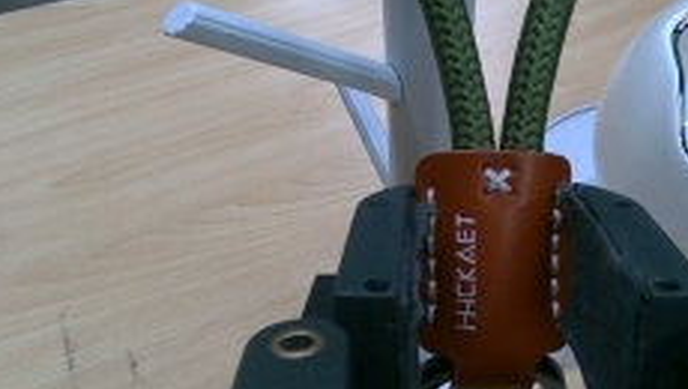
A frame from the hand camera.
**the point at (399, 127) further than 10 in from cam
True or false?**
False.

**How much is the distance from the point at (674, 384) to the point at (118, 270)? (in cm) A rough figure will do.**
Roughly 26 cm.

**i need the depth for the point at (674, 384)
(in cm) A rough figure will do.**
Roughly 7 cm.

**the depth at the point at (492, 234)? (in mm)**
Roughly 91 mm.

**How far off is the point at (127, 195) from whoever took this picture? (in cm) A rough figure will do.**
Roughly 32 cm.

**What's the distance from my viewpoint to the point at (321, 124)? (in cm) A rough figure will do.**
Roughly 36 cm.

